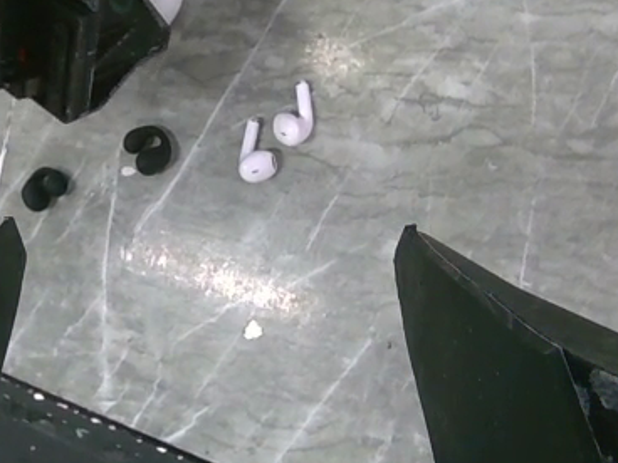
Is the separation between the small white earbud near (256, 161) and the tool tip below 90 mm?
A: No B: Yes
A
